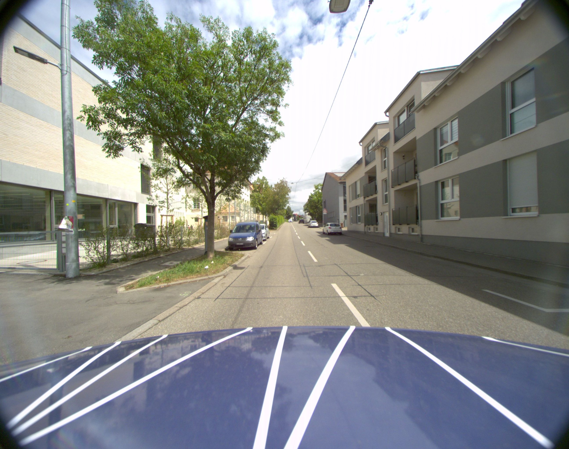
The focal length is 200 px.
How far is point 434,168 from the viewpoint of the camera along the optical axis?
10.9 m

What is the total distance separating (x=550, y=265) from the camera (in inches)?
243

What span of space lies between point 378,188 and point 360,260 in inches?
454

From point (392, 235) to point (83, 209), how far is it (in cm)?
2815

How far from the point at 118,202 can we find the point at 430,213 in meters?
21.5

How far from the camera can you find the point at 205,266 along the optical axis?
7033 millimetres

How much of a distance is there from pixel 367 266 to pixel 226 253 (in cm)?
703

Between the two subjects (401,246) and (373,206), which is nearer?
(401,246)

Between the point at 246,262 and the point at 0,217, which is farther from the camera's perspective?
the point at 0,217

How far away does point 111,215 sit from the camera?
56.5ft

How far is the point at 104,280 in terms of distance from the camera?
598cm

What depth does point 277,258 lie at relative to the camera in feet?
31.8

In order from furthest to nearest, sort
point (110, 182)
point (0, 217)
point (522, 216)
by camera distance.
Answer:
point (0, 217)
point (110, 182)
point (522, 216)

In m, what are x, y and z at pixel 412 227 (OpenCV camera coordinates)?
(8.27, 0.08, 12.98)

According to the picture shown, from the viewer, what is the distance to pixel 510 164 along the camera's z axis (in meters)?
7.36

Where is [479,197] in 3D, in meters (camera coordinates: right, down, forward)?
(8.13, -1.21, 8.37)

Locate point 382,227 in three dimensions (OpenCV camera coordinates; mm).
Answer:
(8349, 76, 17247)

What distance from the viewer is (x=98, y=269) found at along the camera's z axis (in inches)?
255

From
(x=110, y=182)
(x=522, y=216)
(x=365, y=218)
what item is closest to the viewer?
(x=522, y=216)

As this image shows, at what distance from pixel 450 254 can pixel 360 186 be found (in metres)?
15.1

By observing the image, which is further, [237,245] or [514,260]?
[237,245]

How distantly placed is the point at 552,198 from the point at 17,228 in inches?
1823

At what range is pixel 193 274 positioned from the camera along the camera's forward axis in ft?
20.2
